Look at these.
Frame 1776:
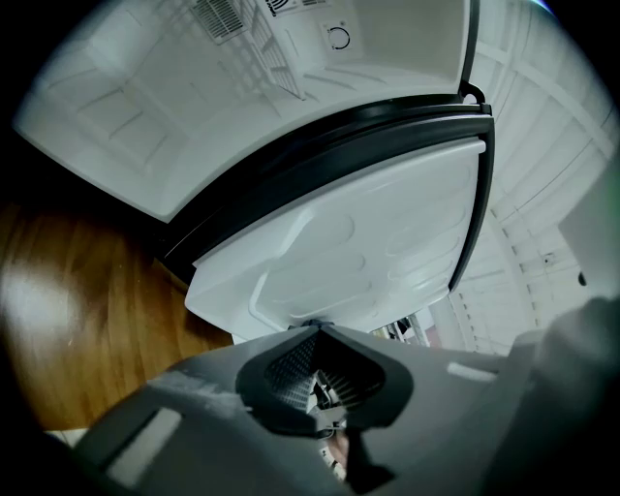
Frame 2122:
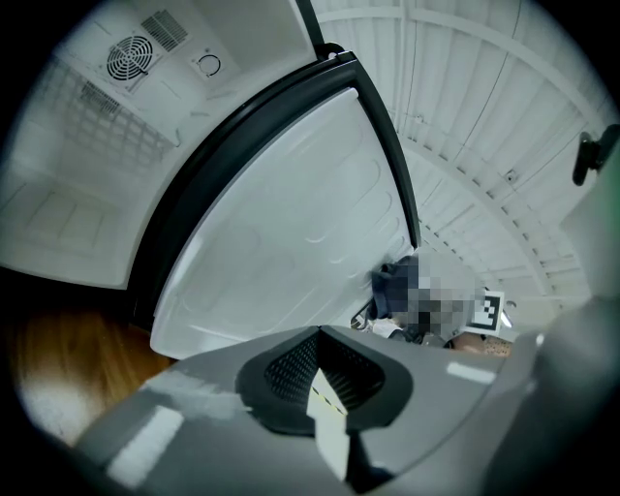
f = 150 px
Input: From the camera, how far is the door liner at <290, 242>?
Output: about 17.9cm
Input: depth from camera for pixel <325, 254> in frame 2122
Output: about 21.3cm
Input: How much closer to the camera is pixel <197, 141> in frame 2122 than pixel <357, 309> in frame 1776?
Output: 14.6cm
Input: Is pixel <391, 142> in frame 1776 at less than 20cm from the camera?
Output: yes
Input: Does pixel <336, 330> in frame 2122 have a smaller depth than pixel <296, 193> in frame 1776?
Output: yes
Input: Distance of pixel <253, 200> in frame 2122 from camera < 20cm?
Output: yes
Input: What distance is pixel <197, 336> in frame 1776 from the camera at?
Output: about 16.2cm
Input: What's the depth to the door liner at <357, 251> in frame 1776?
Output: about 17.1cm
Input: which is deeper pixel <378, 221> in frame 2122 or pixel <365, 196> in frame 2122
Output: pixel <378, 221> in frame 2122
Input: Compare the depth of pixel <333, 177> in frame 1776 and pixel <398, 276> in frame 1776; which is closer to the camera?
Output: pixel <333, 177> in frame 1776
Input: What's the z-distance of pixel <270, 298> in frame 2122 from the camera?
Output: about 20.7cm
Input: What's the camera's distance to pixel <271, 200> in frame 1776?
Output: about 11.8cm
